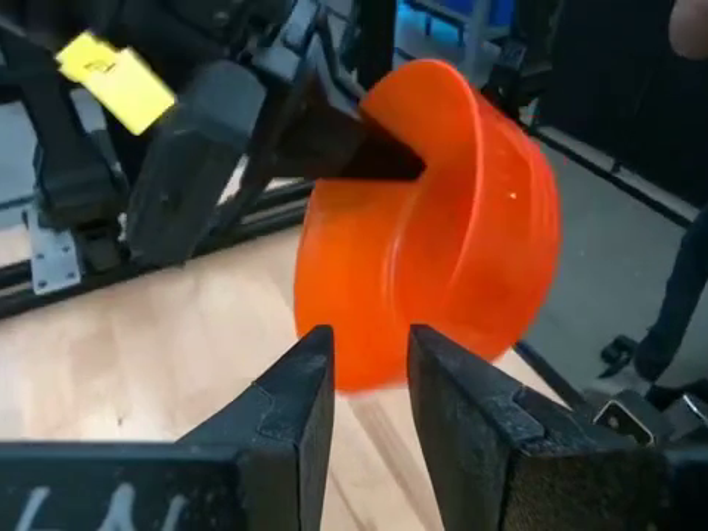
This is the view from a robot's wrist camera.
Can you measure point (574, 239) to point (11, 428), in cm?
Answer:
178.6 centimeters
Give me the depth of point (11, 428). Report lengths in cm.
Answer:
42.2 centimeters
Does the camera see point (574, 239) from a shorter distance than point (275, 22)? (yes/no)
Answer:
no
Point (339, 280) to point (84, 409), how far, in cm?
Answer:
34.7 centimeters
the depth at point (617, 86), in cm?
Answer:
212.3 centimeters
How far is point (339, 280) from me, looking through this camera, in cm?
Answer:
23.7 centimeters
